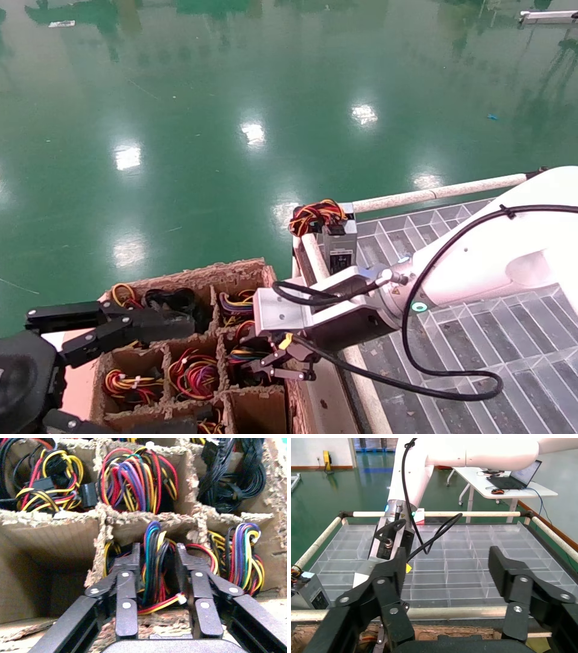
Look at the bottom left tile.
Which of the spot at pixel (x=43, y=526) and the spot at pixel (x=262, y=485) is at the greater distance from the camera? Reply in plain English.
Farther: the spot at pixel (x=262, y=485)
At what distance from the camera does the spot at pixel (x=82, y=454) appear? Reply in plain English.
Maybe 18.6 centimetres.
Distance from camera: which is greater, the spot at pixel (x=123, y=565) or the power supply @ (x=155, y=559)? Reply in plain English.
The farther one is the power supply @ (x=155, y=559).
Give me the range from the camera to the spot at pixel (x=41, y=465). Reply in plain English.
Estimated at 16.1 centimetres.
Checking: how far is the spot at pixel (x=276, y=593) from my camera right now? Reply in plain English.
Looks like 19.8 centimetres.
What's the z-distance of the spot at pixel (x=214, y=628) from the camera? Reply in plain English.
It's 7.1 centimetres away.
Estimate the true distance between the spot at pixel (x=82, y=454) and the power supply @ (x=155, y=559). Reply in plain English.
~12.3 centimetres
